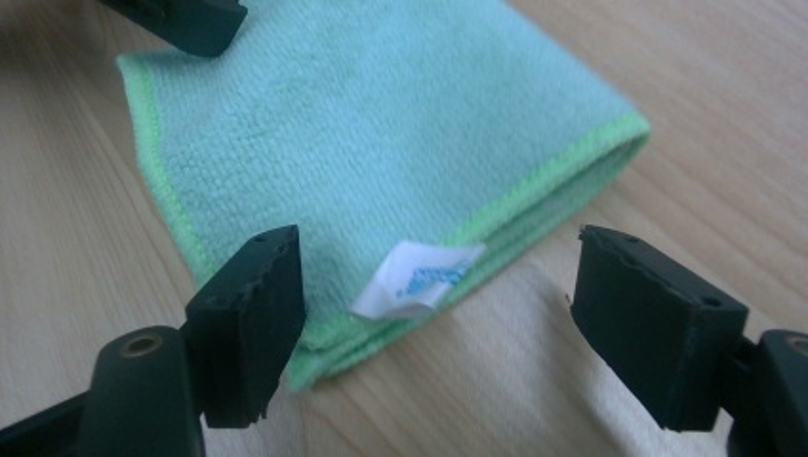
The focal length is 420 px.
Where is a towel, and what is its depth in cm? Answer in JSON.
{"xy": [387, 120], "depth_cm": 10.6}
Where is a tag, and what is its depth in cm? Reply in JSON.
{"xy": [422, 269], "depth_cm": 10.5}
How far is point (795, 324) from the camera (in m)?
0.11
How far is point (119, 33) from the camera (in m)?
0.19
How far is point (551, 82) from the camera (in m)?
0.12
